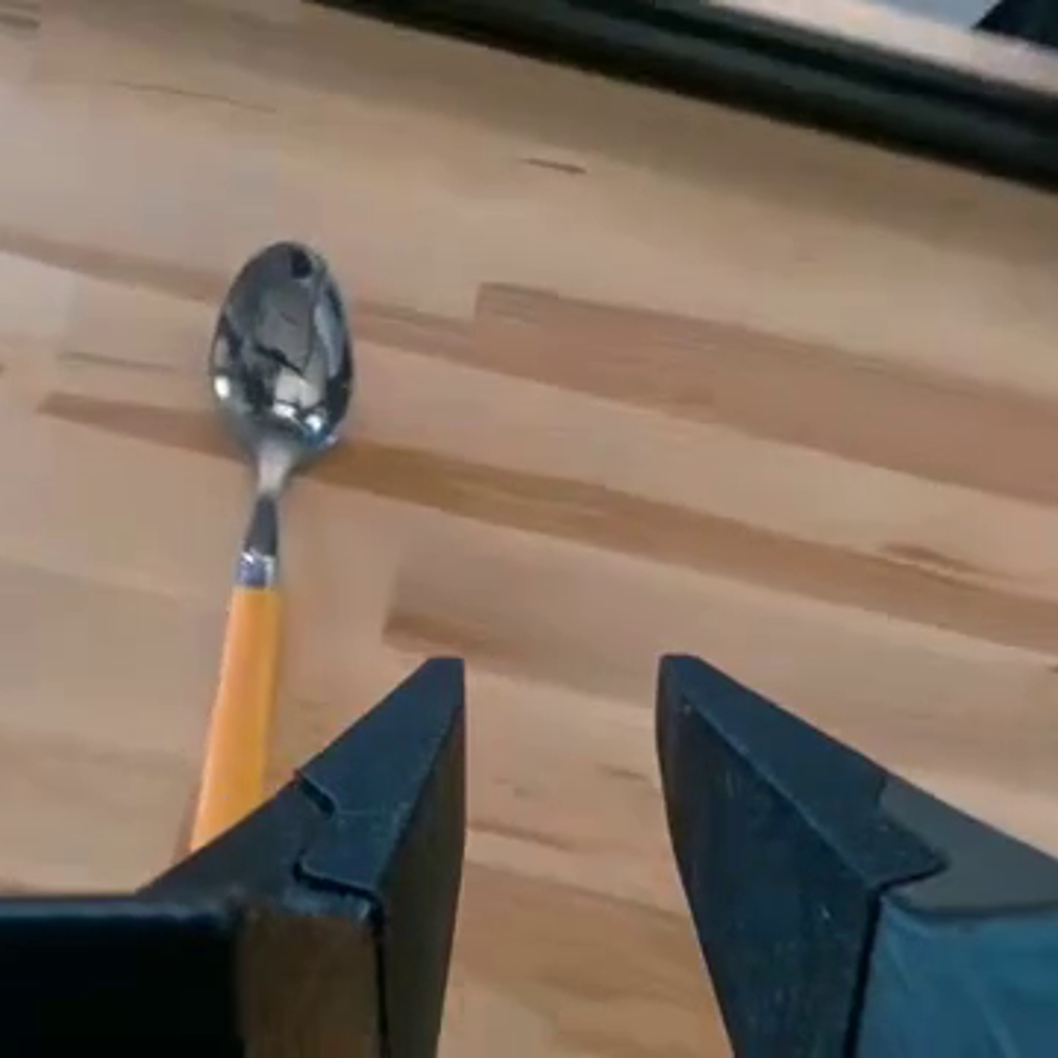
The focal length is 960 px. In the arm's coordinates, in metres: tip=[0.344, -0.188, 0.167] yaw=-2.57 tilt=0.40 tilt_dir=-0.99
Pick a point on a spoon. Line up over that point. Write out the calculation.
Spoon: pixel (277, 348)
Going straight down, the gripper lands at: (521, 616)
Error right in the image: about -0.070 m
Error up in the image: about 0.076 m
Image right, in the arm's axes = (cos(yaw), sin(yaw)) = (cos(-2.57), sin(-2.57)) = (-0.841, -0.541)
Image up, in the arm's axes = (-sin(yaw), cos(yaw)) = (0.541, -0.841)
Move = error right * image right + error up * image up = -0.070 * (-0.841, -0.541) + 0.076 * (0.541, -0.841) = (0.100, -0.026) m
Goal = tip + move = (0.344, -0.188) + (0.100, -0.026) = (0.444, -0.214) m
Length of the move = sqrt(0.100^2 + (-0.026)^2) = 0.103 m
Already lined up (within 0.02 m)? 0.103 >= 0.02, so no
